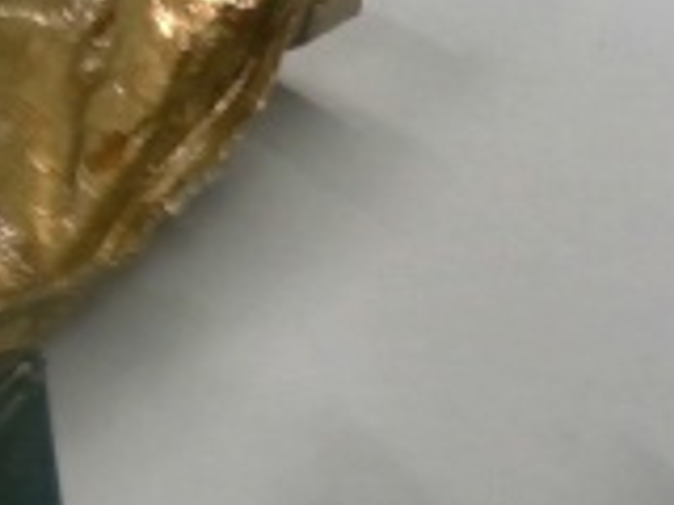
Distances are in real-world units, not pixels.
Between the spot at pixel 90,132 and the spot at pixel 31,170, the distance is 9 millimeters.
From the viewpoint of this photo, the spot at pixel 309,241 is 148 millimeters away.
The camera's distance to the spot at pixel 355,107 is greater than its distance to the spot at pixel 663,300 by 22 millimeters.
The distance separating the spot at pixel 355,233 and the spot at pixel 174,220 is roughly 29 millimeters.
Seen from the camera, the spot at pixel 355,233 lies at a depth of 148 millimeters.
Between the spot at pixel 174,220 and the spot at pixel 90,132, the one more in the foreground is the spot at pixel 90,132.
